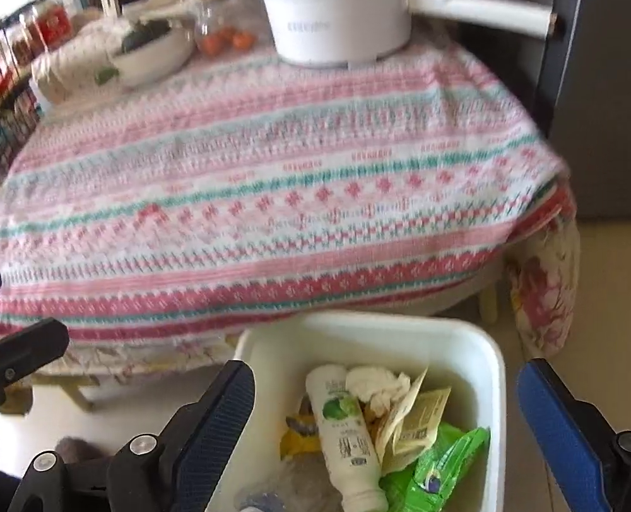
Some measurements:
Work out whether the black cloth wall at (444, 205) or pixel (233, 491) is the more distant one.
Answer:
can't see any black cloth wall
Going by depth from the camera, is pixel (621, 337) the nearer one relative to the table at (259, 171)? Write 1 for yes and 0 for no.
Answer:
0
